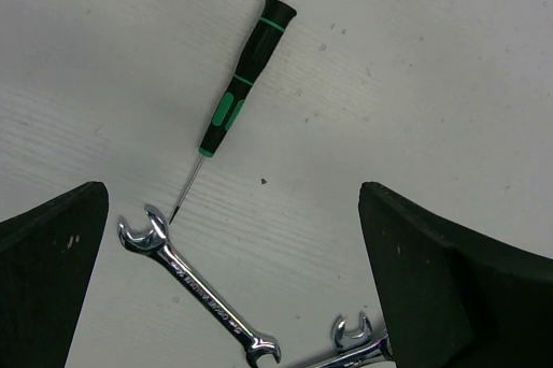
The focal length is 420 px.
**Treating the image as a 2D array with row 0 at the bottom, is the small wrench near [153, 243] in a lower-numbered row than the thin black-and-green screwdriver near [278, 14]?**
yes

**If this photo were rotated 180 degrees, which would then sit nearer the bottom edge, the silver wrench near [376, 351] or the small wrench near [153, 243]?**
the small wrench

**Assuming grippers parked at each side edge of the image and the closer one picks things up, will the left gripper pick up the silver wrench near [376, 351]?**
no

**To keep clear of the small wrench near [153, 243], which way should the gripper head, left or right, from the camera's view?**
right

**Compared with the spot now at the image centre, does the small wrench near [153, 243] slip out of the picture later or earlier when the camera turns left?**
later

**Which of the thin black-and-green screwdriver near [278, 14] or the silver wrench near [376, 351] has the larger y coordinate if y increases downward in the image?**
the silver wrench

